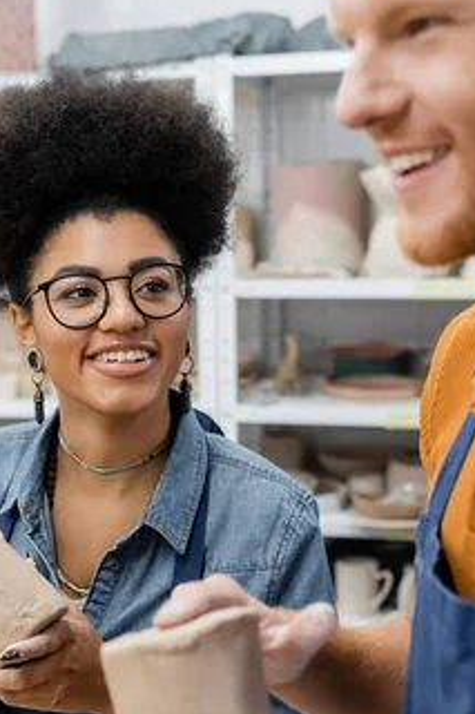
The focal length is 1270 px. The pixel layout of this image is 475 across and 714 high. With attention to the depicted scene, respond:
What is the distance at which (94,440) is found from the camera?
158 centimetres

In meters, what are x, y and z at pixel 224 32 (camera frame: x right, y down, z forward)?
(-0.03, -0.79, 3.11)

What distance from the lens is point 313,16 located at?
3573mm

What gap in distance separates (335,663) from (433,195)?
19.2 inches

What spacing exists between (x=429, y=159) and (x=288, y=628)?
15.9 inches

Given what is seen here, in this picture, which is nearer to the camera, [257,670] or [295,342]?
[257,670]

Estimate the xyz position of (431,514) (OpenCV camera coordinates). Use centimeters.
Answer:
(16, 13, 106)

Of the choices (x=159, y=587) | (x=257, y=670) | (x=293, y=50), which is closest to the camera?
(x=257, y=670)

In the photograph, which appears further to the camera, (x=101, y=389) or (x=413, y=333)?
(x=413, y=333)

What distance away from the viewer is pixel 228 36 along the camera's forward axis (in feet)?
10.2

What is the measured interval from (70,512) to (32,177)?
44cm

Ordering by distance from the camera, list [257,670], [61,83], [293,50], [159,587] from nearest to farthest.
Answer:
[257,670]
[159,587]
[61,83]
[293,50]

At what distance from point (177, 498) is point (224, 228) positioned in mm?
446

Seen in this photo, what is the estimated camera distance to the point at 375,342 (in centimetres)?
338

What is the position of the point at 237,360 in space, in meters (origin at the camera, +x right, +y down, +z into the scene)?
(0.00, 0.01, 3.23)

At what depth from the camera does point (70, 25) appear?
3669 millimetres

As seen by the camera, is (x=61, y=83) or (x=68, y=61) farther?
(x=68, y=61)

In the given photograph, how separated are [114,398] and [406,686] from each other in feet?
1.90

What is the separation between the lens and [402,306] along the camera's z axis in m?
3.53

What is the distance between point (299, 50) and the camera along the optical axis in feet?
10.3

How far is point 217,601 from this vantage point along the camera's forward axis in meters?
0.96

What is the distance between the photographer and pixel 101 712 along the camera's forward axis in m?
1.36

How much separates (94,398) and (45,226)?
0.86ft
